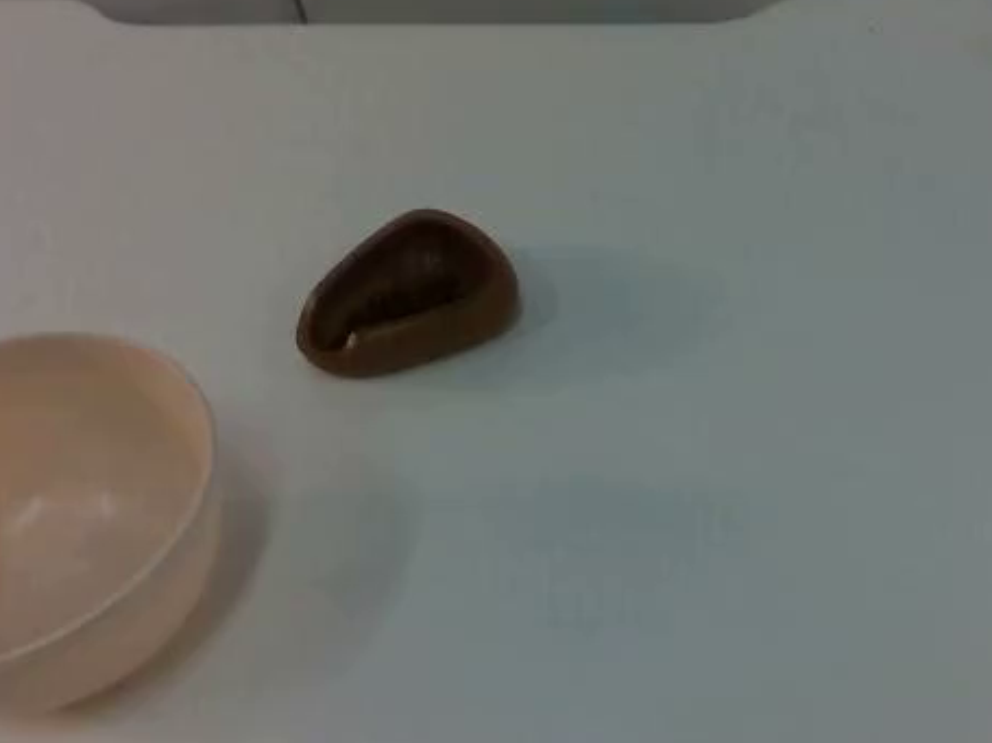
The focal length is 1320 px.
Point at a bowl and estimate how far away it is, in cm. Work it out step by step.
Position in the image: (75, 515)
Edges: (100, 336), (100, 693)
Size in pixels = 693 − 336 = 357 px
Physical size ≈ 13.0 cm
Depth = focal length × physical size / size in pixels = 1320 × 13.0 / 357 = 48.1 cm
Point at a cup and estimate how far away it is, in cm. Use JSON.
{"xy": [408, 293], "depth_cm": 55.6}
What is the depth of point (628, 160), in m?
0.646
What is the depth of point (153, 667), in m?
0.467
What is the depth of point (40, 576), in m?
0.497
